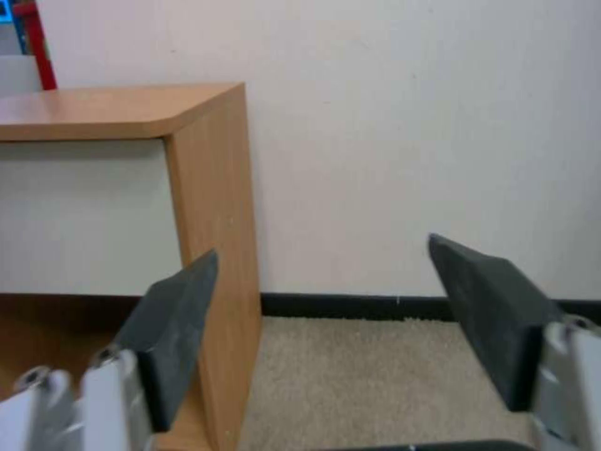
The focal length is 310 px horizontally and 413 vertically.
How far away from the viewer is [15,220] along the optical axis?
36.9 cm

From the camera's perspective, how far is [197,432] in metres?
0.503

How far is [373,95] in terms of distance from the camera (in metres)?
0.645

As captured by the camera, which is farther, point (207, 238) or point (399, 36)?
point (399, 36)

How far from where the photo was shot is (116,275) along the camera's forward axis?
15.26 inches

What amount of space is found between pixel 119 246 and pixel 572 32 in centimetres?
84.0

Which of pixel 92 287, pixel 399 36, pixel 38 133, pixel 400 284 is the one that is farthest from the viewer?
pixel 400 284

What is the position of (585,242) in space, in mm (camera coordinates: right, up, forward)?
(689, -30, 736)

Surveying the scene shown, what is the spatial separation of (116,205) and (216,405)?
24.9cm

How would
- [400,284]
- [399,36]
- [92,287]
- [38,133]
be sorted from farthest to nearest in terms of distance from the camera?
1. [400,284]
2. [399,36]
3. [92,287]
4. [38,133]

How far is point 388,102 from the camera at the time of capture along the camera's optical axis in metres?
0.648

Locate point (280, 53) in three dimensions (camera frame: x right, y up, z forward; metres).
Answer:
(-0.042, 0.265, 0.624)

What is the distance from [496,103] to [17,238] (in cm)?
83.5

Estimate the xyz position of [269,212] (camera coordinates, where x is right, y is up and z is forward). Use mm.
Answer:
(-75, 25, 739)

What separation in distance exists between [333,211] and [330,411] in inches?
12.99

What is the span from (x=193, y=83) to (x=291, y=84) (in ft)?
0.680

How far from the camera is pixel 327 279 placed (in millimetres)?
798

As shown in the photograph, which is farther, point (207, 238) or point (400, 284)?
point (400, 284)

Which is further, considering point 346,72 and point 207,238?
point 346,72

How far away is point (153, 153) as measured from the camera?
1.054 ft

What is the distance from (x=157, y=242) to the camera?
0.362 m

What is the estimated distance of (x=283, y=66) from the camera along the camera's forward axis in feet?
2.070

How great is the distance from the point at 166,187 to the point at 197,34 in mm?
390
